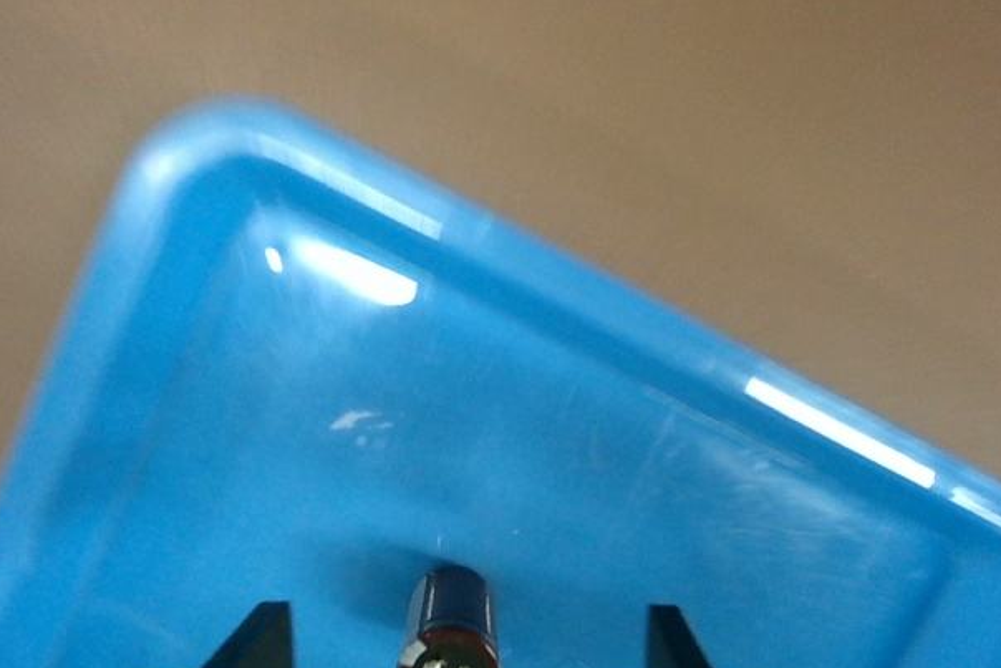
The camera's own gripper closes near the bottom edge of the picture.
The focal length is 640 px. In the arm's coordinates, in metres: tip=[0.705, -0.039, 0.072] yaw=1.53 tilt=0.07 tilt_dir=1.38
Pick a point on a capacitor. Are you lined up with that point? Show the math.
Capacitor: pixel (449, 667)
Going straight down, the gripper lands at: (468, 581)
Error right in the picture ≈ -0.005 m
Error up in the picture ≈ -0.016 m
Picture right, in the arm's axes = (cos(yaw), sin(yaw)) = (cos(1.53), sin(1.53)) = (0.041, 0.999)
Picture up, in the arm's axes = (-sin(yaw), cos(yaw)) = (-0.999, 0.041)
Move = error right × picture right + error up × picture up = -0.005 × (0.041, 0.999) + (-0.016) × (-0.999, 0.041) = (0.016, -0.006) m
Target = tip + move = (0.705, -0.039) + (0.016, -0.006) = (0.721, -0.045) m
Length of the move = √(0.016² + (-0.006)²) = 0.017 m
Lined up (within 0.02 m)? 0.017 < 0.02, so yes
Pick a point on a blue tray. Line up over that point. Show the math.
Blue tray: pixel (325, 385)
Going straight down, the gripper lands at: (468, 581)
Error right in the picture ≈ -0.046 m
Error up in the picture ≈ 0.063 m
Picture right, in the arm's axes = (cos(yaw), sin(yaw)) = (cos(1.53), sin(1.53)) = (0.041, 0.999)
Picture up, in the arm's axes = (-sin(yaw), cos(yaw)) = (-0.999, 0.041)
Move = error right × picture right + error up × picture up = -0.046 × (0.041, 0.999) + 0.063 × (-0.999, 0.041) = (-0.065, -0.043) m
Target = tip + move = (0.705, -0.039) + (-0.065, -0.043) = (0.640, -0.082) m
Length of the move = √((-0.065)² + (-0.043)²) = 0.078 m
Lined up to begin with (within 0.02 m)? 0.078 ≥ 0.02, so no
